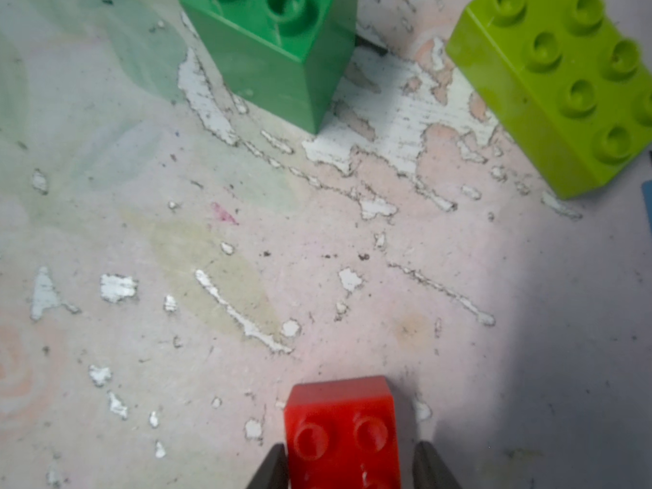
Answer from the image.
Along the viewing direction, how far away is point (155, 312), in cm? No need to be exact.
11 cm.
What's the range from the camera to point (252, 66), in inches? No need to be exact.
4 in.
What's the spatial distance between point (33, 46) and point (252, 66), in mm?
85 mm.
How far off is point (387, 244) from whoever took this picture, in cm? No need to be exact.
11 cm.
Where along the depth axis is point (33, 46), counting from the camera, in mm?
120 mm.
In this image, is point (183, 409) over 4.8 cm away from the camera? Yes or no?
Yes.
